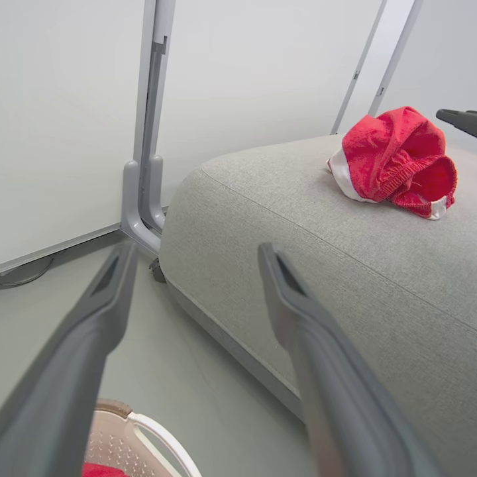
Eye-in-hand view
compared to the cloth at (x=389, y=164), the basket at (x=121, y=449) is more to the left in this shot.
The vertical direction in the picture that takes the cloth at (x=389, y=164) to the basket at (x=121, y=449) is down.
